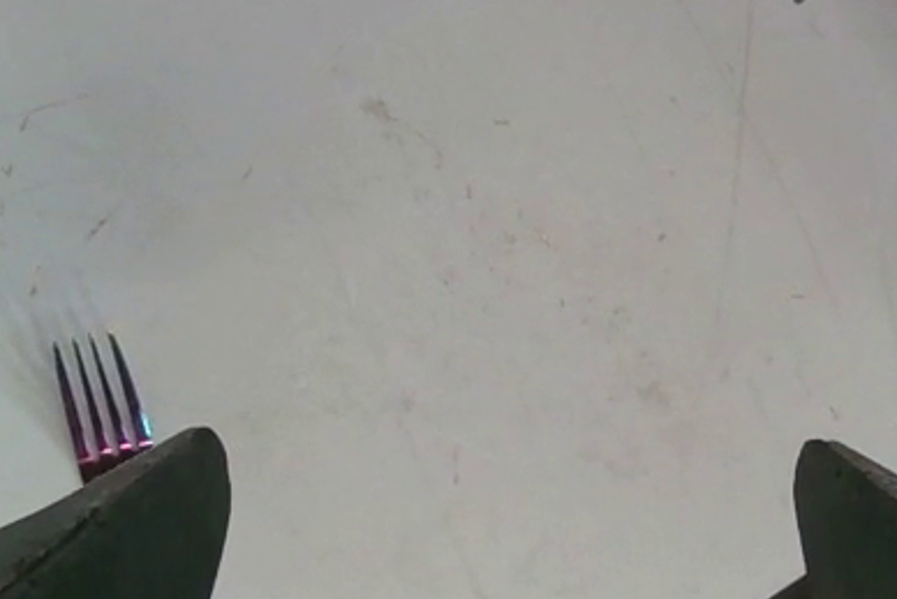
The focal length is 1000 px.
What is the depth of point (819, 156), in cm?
50.1
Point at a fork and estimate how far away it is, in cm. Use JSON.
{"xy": [91, 438], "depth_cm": 36.3}
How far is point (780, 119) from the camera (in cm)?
49.6
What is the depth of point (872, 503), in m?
0.12
